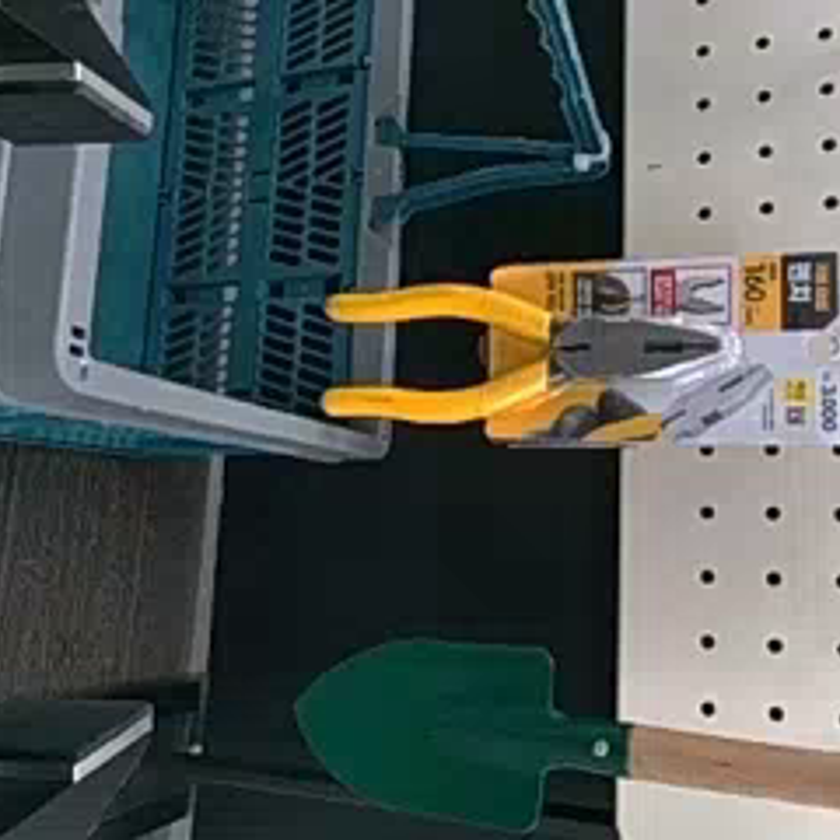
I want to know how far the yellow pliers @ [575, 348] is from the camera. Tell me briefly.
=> The yellow pliers @ [575, 348] has a depth from the camera of 28.7 cm.
